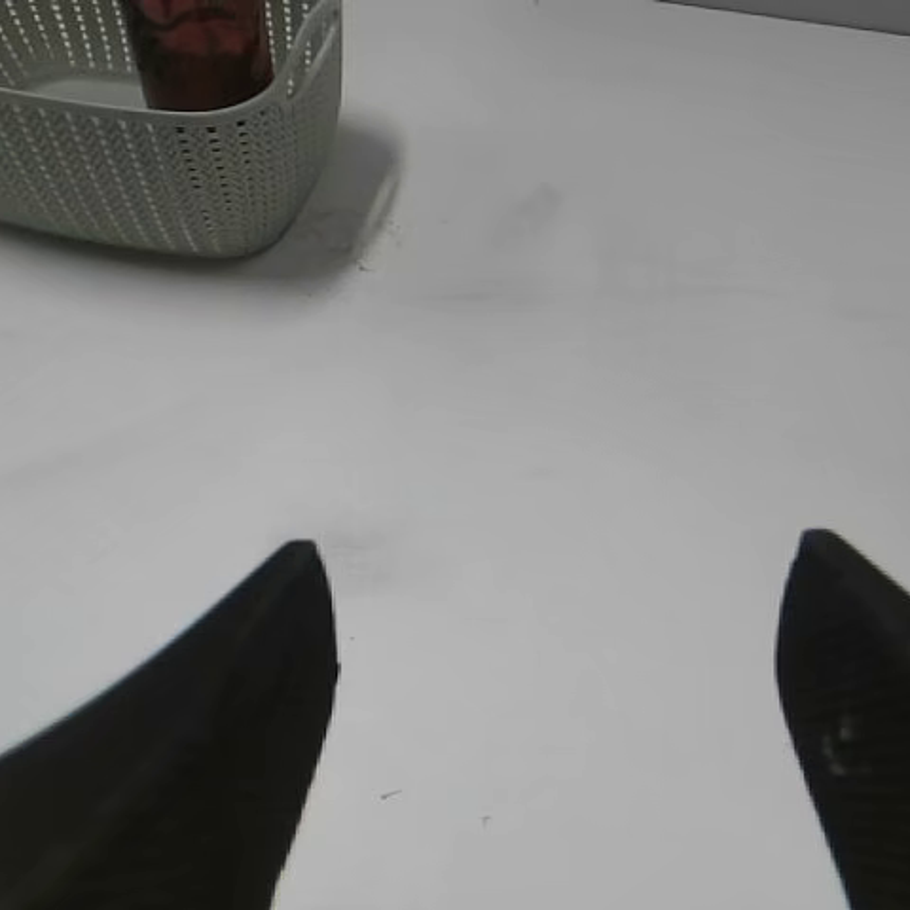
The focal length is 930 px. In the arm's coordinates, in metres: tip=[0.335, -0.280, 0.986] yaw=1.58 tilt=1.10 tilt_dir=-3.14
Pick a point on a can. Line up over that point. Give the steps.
Can: at (198, 48)
Going straight down, the gripper lands: below the picture
Offset right in the picture ≈ -0.140 m
Offset up in the picture ≈ 0.297 m
Picture right, in the arm's axes = (cos(yaw), sin(yaw)) = (cos(1.58), sin(1.58)) = (-0.009, 1.000)
Picture up, in the arm's axes = (-sin(yaw), cos(yaw)) = (-1.000, -0.009)
Move = offset right × picture right + offset up × picture up = -0.140 × (-0.009, 1.000) + 0.297 × (-1.000, -0.009) = (-0.296, -0.143) m
New position = tip + move = (0.335, -0.280) + (-0.296, -0.143) = (0.039, -0.423) m
Length of the move = √((-0.296)² + (-0.143)²) = 0.329 m
Lined up before moving (within 0.02 m)? 0.329 ≥ 0.02, so no
